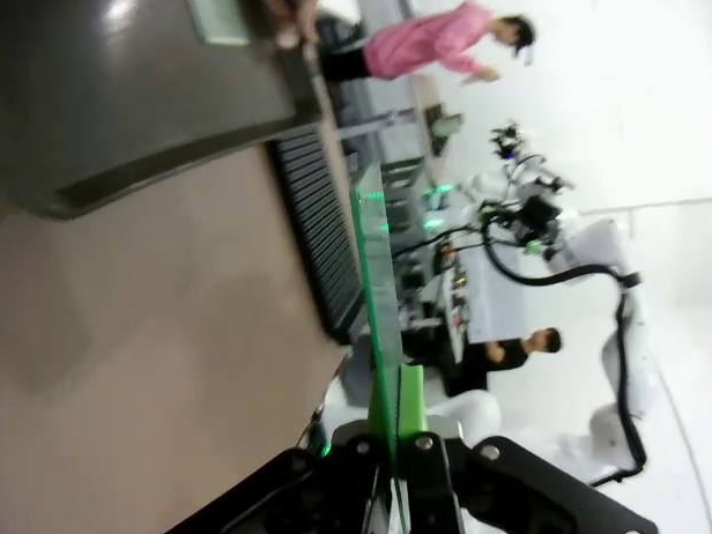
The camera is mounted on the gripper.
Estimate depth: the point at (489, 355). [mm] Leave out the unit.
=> 2897
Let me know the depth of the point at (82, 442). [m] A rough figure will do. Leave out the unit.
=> 0.26
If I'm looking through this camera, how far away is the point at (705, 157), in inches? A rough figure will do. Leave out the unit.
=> 132
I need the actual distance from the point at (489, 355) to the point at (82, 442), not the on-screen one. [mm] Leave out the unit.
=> 2934
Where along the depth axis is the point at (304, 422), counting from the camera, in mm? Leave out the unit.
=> 599
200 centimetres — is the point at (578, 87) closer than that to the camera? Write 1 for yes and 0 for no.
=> 0
